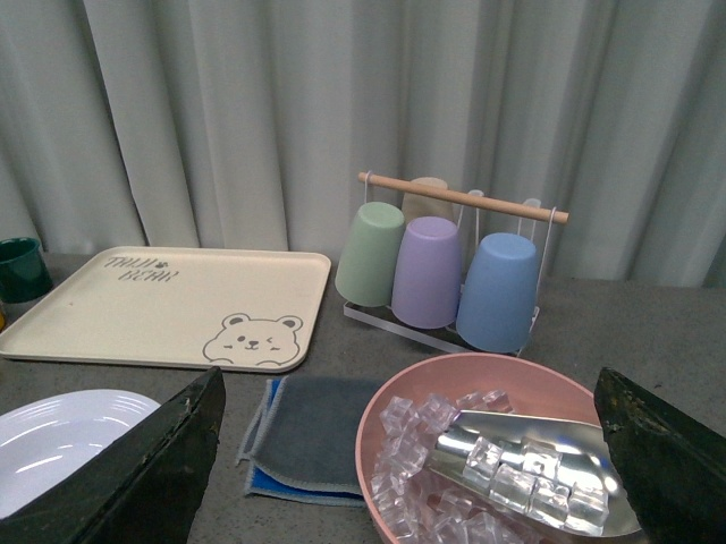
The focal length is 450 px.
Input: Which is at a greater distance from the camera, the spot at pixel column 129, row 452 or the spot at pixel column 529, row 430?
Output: That would be the spot at pixel column 529, row 430.
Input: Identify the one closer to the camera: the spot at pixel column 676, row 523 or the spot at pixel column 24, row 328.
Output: That would be the spot at pixel column 676, row 523.
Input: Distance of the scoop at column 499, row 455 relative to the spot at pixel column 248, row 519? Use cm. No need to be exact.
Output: I get 21 centimeters.
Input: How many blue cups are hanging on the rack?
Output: There is one blue cup on the rack.
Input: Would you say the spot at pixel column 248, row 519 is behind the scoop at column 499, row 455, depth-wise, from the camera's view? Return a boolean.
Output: True
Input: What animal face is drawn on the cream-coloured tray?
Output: A bear
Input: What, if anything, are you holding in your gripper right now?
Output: Nothing
